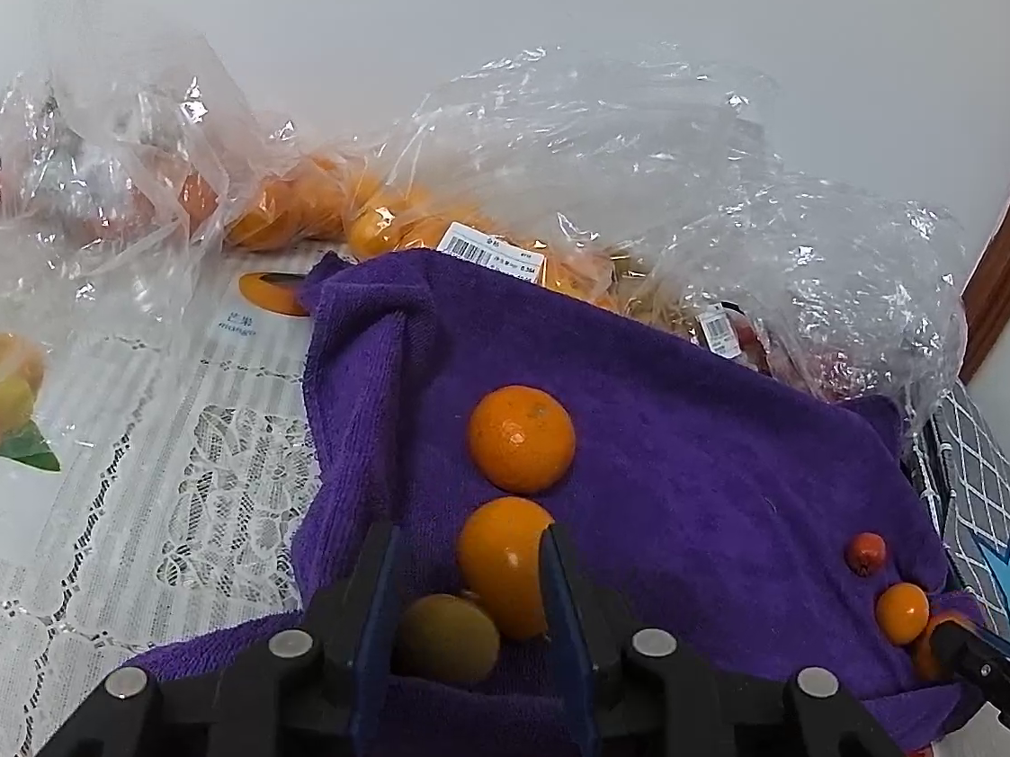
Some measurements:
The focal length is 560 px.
**Question:** Which side of the purple towel at pixel 660,440 would you tap to send it away from the middle of the picture, left or right?
A. right B. left
**Answer:** B

**Question:** Viewed upside down, would the round orange at pixel 521,438 look higher in the photo than the oval orange fruit at pixel 503,571?
A. yes B. no
**Answer:** B

**Question:** With depth measured from the camera, does `depth(the round orange at pixel 521,438) < depth(the small olive-green fruit at pixel 449,640)` hold?
A. no B. yes
**Answer:** A

